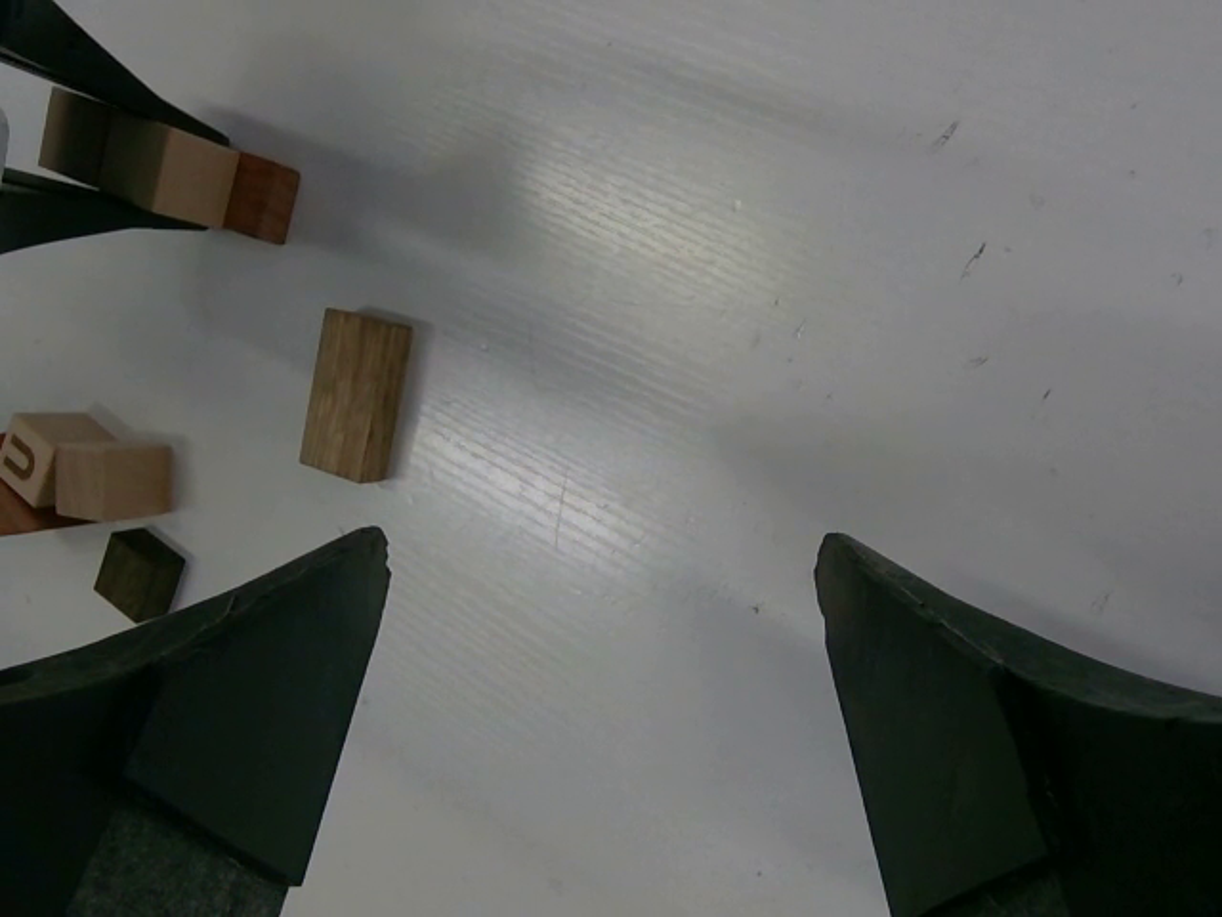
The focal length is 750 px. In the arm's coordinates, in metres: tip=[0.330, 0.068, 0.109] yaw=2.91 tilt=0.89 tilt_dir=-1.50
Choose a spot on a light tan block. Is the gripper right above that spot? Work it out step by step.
Light tan block: at (35, 438)
Going straight down, the gripper lands at: (719, 499)
Offset right in the picture ~ -0.284 m
Offset up in the picture ~ 0.018 m
Picture right, in the arm's axes = (cos(yaw), sin(yaw)) = (cos(2.91), sin(2.91)) = (-0.973, 0.230)
Picture up, in the arm's axes = (-sin(yaw), cos(yaw)) = (-0.230, -0.973)
Move = offset right * picture right + offset up * picture up = -0.284 * (-0.973, 0.230) + 0.018 * (-0.230, -0.973) = (0.272, -0.083) m
Goal = tip + move = (0.330, 0.068) + (0.272, -0.083) = (0.602, -0.015) m
Distance to move = sqrt(0.272**2 + (-0.083)**2) = 0.284 m
Lined up (within 0.02 m)? 0.284 >= 0.02, so no
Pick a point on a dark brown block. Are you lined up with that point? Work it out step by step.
Dark brown block: at (260, 205)
Going straight down, the gripper lands at: (719, 499)
Offset right in the picture ~ -0.173 m
Offset up in the picture ~ 0.107 m
Picture right, in the arm's axes = (cos(yaw), sin(yaw)) = (cos(2.91), sin(2.91)) = (-0.973, 0.230)
Picture up, in the arm's axes = (-sin(yaw), cos(yaw)) = (-0.230, -0.973)
Move = offset right * picture right + offset up * picture up = -0.173 * (-0.973, 0.230) + 0.107 * (-0.230, -0.973) = (0.144, -0.144) m
Goal = tip + move = (0.330, 0.068) + (0.144, -0.144) = (0.474, -0.076) m
Distance to move = sqrt(0.144**2 + (-0.144)**2) = 0.204 m
Lined up (within 0.02 m)? 0.204 >= 0.02, so no
